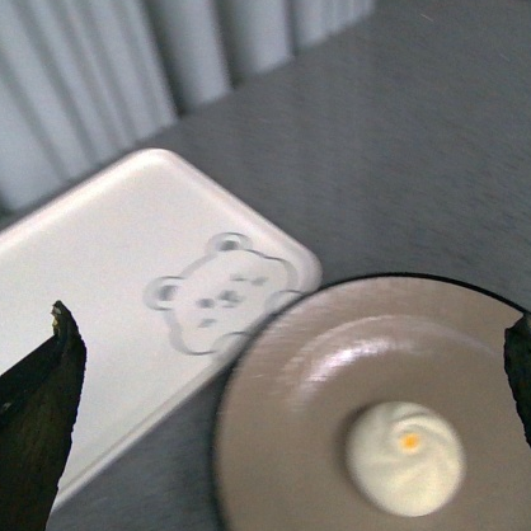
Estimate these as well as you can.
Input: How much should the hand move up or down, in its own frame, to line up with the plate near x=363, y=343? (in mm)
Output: down by 151
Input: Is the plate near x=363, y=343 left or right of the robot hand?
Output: right
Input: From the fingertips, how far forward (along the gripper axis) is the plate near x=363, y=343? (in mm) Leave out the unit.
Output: 169
